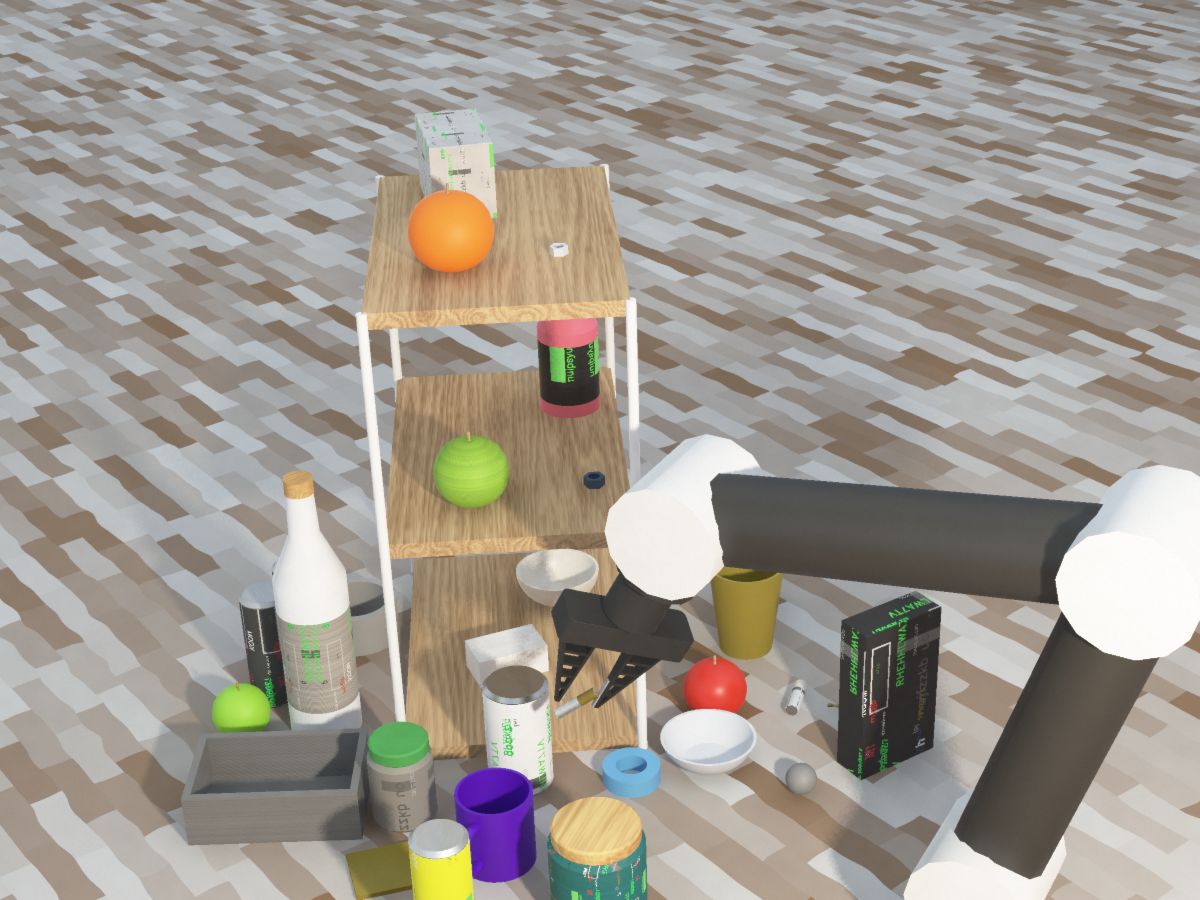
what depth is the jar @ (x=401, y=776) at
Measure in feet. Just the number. 5.9
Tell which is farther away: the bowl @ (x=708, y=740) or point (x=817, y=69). point (x=817, y=69)
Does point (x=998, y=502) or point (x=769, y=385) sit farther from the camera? point (x=769, y=385)
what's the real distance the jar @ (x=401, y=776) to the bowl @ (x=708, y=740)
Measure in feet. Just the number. 1.1
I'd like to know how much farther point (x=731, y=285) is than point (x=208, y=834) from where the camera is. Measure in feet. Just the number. 4.1
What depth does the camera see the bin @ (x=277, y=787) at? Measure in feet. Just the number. 6.3
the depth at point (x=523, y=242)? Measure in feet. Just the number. 6.1
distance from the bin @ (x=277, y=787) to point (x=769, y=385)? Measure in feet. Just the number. 3.6
